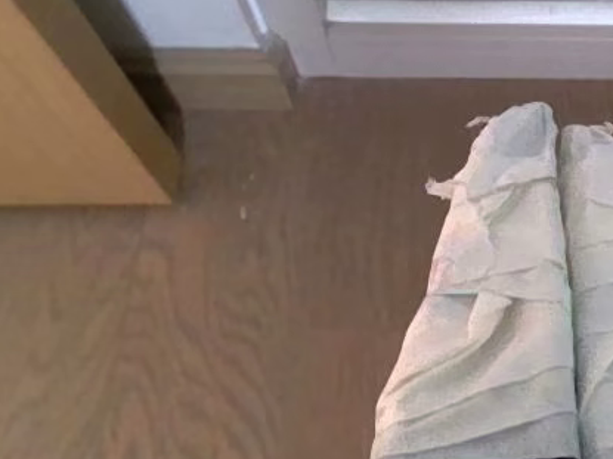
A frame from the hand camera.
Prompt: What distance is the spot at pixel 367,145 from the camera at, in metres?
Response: The camera is separated from the spot at pixel 367,145 by 0.774 m.

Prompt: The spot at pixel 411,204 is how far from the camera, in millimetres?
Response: The spot at pixel 411,204 sits 746 mm from the camera.

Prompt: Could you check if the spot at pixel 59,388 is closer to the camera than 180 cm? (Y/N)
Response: Y.

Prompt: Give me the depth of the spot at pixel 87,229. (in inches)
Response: The distance between the lens and the spot at pixel 87,229 is 31.3 in.

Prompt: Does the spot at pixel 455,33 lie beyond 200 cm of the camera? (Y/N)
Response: N.

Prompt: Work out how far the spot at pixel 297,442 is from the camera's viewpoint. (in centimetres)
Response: The range from the camera to the spot at pixel 297,442 is 69.5 cm.

